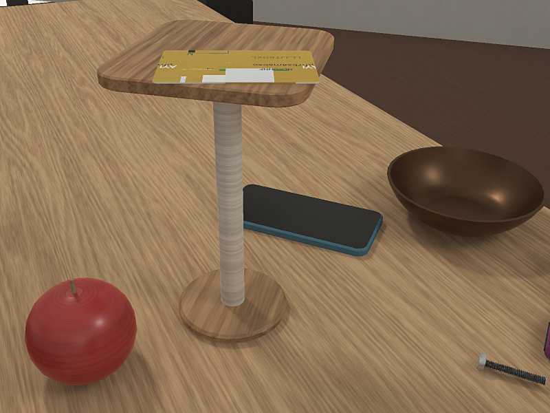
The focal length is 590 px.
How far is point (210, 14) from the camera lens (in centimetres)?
122.4

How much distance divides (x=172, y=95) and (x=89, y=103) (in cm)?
54.0

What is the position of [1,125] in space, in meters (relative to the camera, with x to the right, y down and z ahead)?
(-0.341, -0.100, 0.733)

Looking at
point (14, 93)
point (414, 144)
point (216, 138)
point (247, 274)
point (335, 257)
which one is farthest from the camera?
point (14, 93)

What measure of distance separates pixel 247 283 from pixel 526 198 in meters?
0.282

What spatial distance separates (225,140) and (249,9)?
121.9 cm

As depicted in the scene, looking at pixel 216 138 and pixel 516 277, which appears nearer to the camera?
pixel 216 138

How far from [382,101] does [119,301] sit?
249.1 centimetres

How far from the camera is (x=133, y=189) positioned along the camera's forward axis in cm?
60.4

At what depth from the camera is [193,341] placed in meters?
0.421

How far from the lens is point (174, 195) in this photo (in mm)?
594

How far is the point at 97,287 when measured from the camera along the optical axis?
37.5cm

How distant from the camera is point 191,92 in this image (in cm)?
30.0

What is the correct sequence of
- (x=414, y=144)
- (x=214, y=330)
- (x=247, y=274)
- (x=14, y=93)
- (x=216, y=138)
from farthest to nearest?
(x=14, y=93) > (x=414, y=144) > (x=247, y=274) > (x=214, y=330) > (x=216, y=138)

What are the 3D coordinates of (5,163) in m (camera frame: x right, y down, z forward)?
(-0.297, -0.047, 0.648)

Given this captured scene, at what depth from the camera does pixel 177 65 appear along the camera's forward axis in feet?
1.056

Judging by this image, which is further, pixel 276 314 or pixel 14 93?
pixel 14 93

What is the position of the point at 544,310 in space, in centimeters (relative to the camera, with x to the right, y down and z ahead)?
(20.8, 8.1, 45.5)

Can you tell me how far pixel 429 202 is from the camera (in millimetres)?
583

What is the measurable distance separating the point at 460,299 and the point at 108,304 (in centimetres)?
26.9

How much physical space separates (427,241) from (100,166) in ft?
1.169

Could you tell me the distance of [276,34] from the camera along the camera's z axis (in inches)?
14.96
